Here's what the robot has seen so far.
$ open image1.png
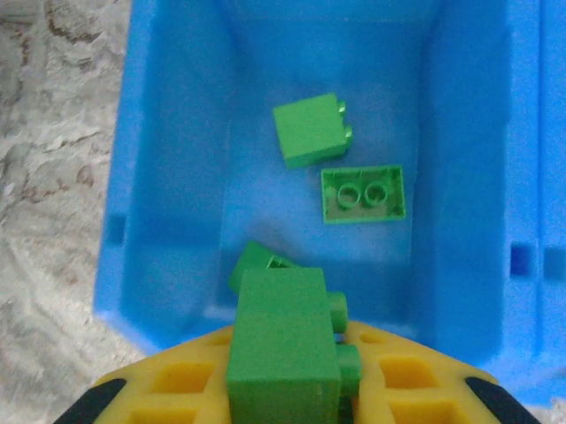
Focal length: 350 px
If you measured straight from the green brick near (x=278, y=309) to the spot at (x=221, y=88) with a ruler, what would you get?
176 millimetres.
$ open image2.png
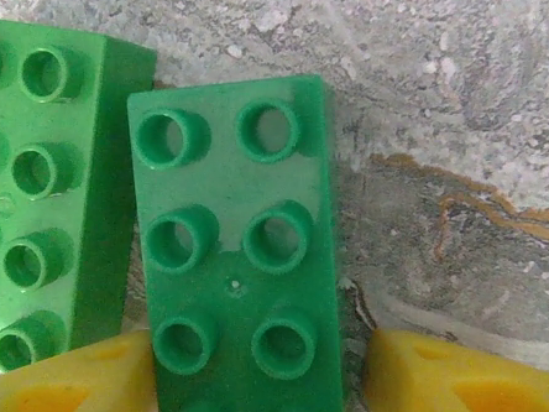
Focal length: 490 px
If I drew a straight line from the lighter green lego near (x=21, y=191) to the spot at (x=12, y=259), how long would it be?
13 millimetres.
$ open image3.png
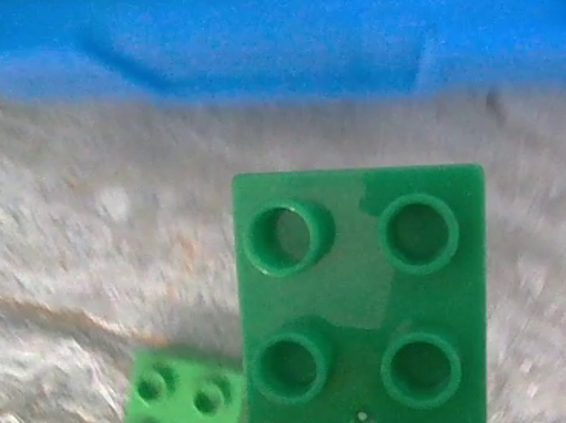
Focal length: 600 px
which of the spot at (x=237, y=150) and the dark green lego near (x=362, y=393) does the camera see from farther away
The spot at (x=237, y=150).
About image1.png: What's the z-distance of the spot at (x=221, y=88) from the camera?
212 millimetres.
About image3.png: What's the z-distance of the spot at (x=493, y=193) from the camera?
165 millimetres.
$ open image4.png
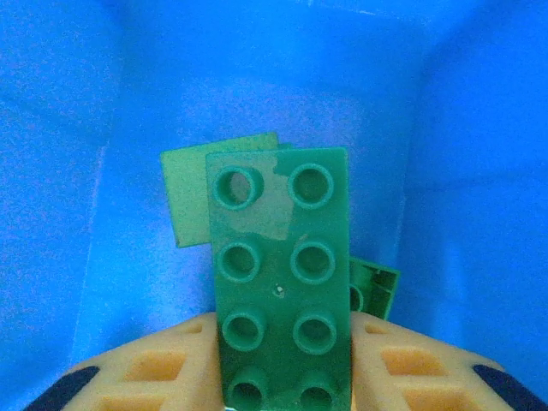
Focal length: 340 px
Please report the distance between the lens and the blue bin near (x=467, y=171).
106 millimetres.
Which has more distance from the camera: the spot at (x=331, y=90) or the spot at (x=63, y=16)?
The spot at (x=331, y=90).
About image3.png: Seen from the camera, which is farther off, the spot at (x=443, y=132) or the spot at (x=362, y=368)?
The spot at (x=443, y=132).
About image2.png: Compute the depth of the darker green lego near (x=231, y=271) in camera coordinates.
78 millimetres.
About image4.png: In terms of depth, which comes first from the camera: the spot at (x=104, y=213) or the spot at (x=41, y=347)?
The spot at (x=41, y=347).
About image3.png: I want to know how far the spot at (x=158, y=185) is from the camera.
190 millimetres.
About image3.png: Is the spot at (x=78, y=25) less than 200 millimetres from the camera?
Yes.
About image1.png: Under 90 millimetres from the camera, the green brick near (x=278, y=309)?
Yes.
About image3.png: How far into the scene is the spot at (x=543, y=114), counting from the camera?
164 millimetres.
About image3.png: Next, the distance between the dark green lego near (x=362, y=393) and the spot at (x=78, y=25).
101 millimetres.
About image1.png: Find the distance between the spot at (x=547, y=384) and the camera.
158 millimetres.
